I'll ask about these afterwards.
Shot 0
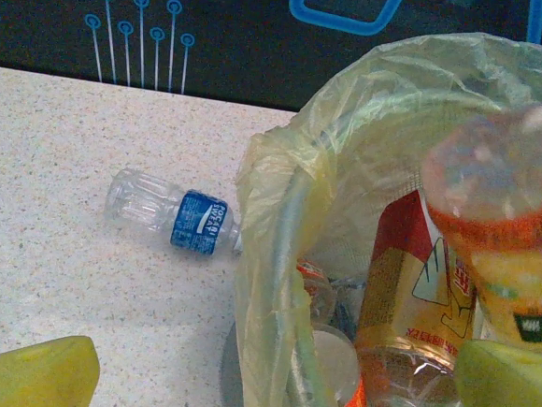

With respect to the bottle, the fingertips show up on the left side of the frame.
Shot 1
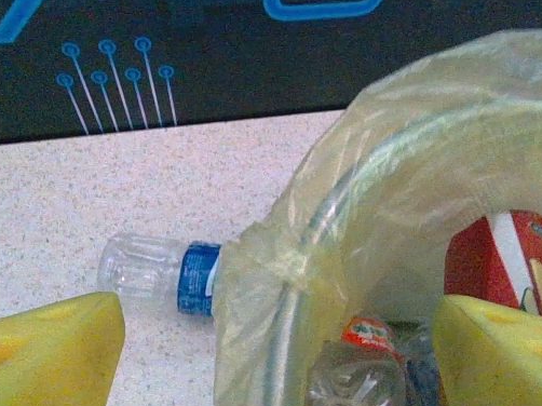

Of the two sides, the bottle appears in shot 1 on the left.
